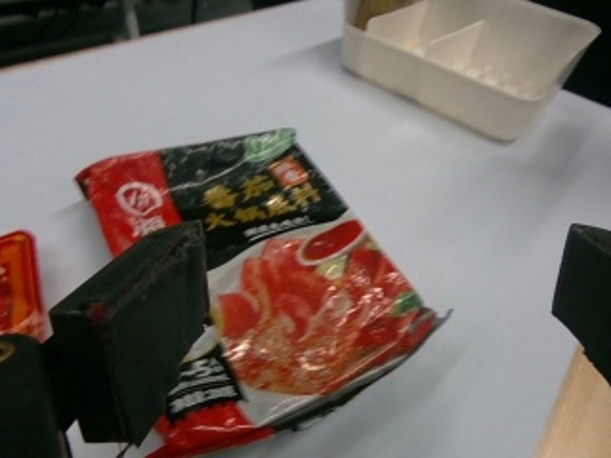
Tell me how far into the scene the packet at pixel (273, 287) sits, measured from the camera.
223 mm.

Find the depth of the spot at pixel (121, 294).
67 mm.

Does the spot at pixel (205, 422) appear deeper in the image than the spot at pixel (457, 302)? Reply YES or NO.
NO.

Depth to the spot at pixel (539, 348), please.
234 mm.

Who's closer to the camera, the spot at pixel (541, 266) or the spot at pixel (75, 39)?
The spot at pixel (541, 266).

